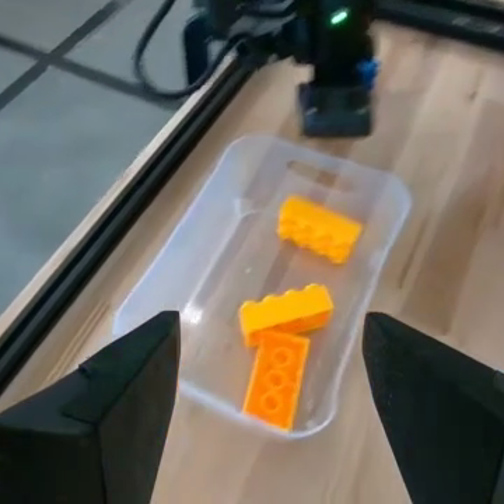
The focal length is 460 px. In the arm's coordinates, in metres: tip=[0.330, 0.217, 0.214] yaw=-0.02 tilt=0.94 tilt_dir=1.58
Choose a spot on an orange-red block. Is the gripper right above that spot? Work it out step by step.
Orange-red block: at (277, 375)
Where the gripper would land: (270, 479)
Offset right in the picture ≈ 0.008 m
Offset up in the picture ≈ 0.061 m
Picture right, in the arm's axes = (cos(yaw), sin(yaw)) = (cos(-0.02), sin(-0.02)) = (1.000, -0.020)
Picture up, in the arm's axes = (-sin(yaw), cos(yaw)) = (0.020, 1.000)
Move = offset right * picture right + offset up * picture up = 0.008 * (1.000, -0.020) + 0.061 * (0.020, 1.000) = (0.009, 0.061) m
New position = tip + move = (0.330, 0.217) + (0.009, 0.061) = (0.339, 0.278) m
Length of the move = sqrt(0.009^2 + 0.061^2) = 0.062 m
Lined up (within 0.02 m)? 0.062 >= 0.02, so no
